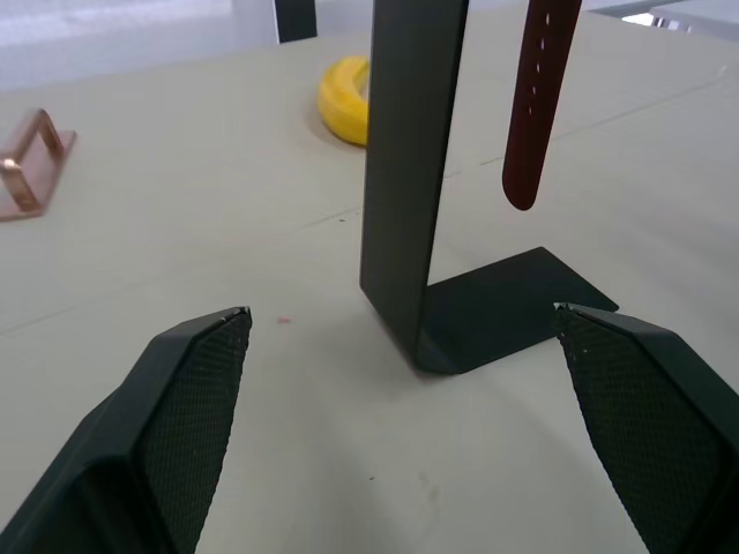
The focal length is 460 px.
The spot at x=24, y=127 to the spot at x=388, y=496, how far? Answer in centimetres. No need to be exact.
I get 36 centimetres.

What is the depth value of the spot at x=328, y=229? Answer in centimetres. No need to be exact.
29 centimetres.

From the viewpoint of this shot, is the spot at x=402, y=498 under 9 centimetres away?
no

